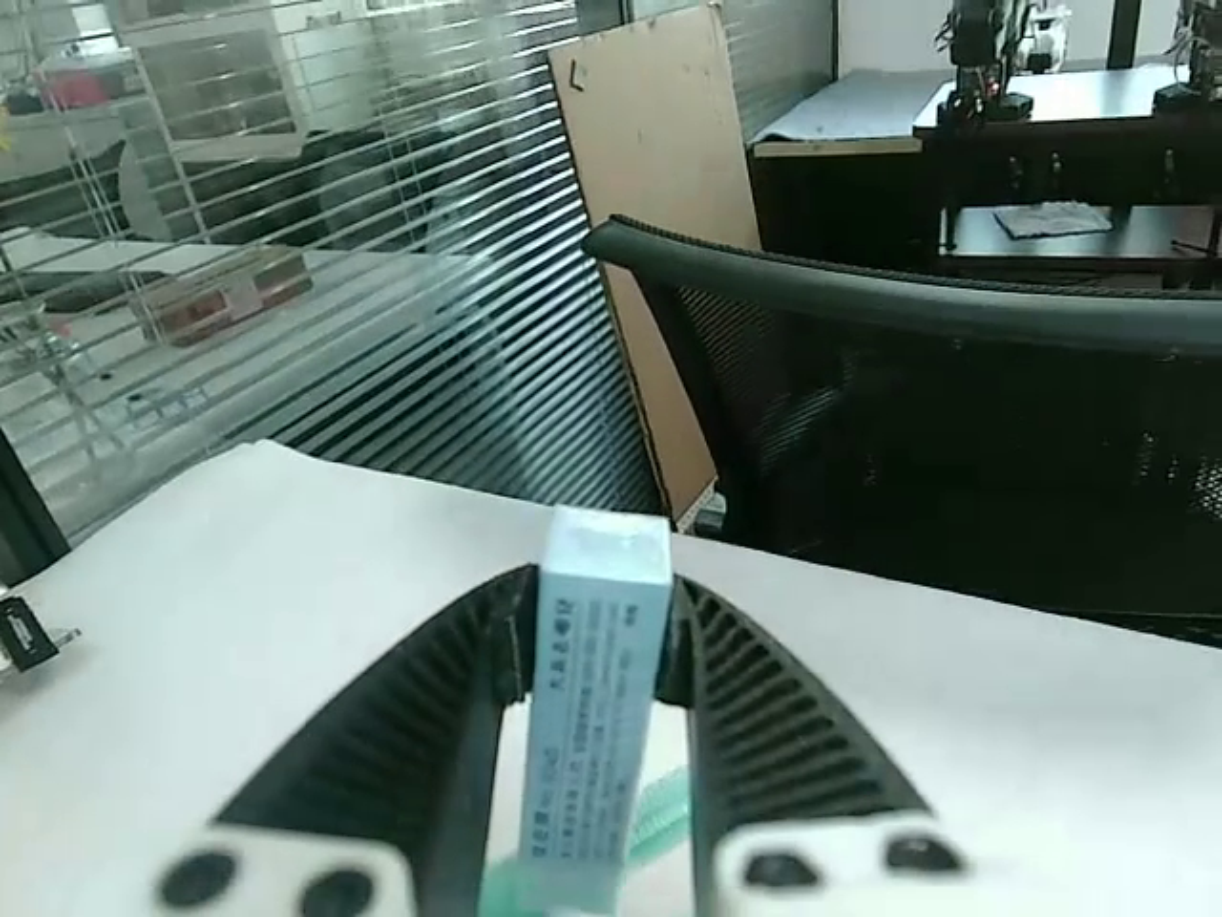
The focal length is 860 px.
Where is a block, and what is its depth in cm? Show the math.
Pixel: (596, 717)
Endpoints: (529, 707), (650, 717)
Apparent size = √((650 - 529)² + (717 - 707)²) = 121 px
True size ≈ 1.9 cm
Depth = focal length × true size / apparent size = 860 × 1.9 / 121 = 13.5 cm
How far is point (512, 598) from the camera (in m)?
0.123
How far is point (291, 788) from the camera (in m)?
0.084
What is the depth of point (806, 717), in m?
0.101
